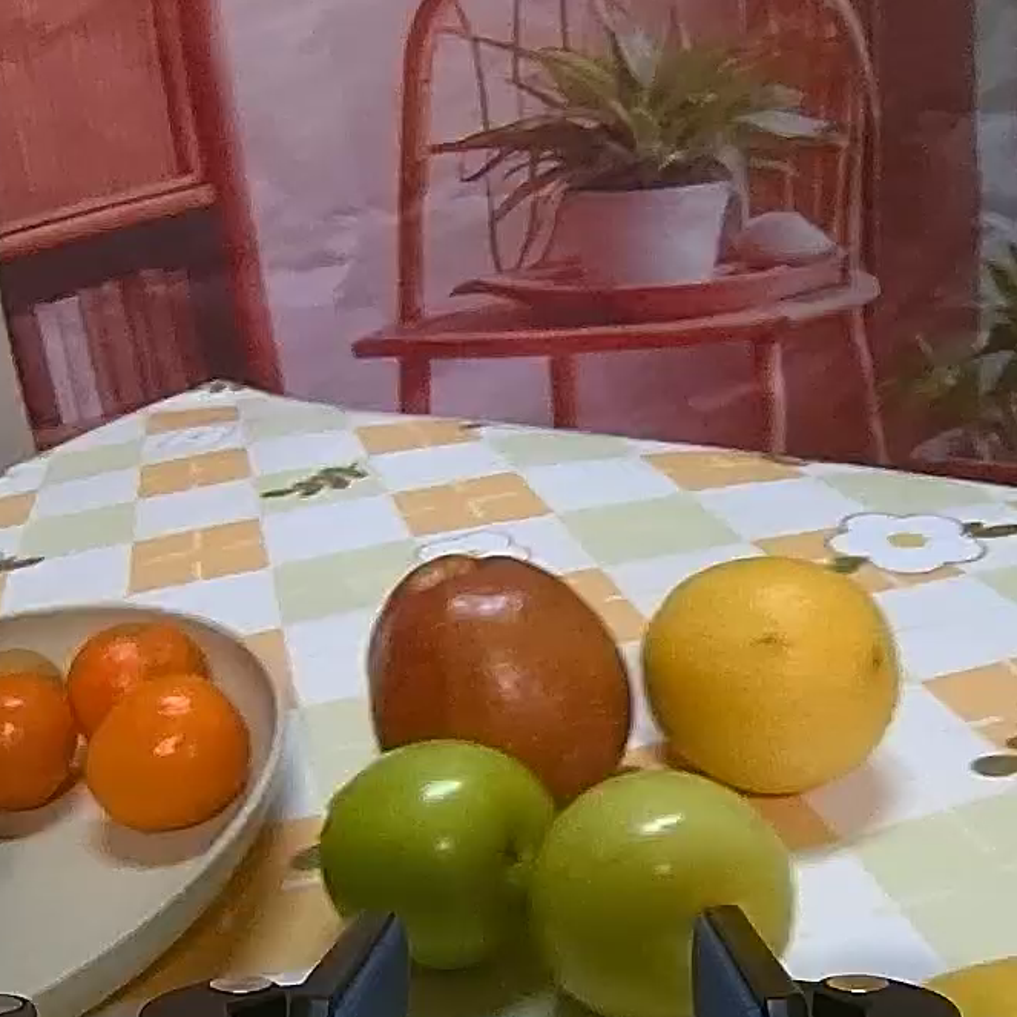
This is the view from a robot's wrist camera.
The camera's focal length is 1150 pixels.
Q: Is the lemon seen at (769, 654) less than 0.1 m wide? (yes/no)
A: yes
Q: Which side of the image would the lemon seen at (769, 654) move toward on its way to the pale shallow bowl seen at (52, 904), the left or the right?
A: left
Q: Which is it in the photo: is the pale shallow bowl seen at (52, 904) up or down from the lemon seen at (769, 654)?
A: down
